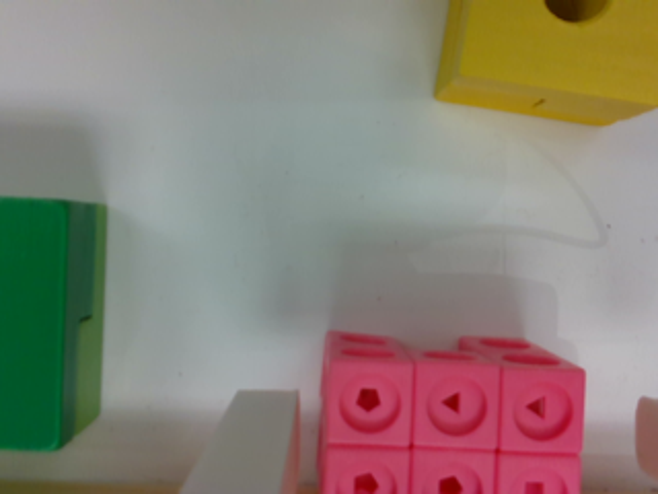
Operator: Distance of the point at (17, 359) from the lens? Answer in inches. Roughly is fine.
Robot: 6 inches
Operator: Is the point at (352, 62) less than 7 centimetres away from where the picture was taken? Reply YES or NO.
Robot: NO
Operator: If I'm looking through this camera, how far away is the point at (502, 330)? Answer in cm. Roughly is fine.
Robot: 18 centimetres
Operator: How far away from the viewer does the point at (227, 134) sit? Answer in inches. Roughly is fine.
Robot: 7 inches
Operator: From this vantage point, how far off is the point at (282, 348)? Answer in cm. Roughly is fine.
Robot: 18 centimetres
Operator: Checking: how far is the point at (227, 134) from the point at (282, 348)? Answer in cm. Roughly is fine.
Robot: 6 centimetres
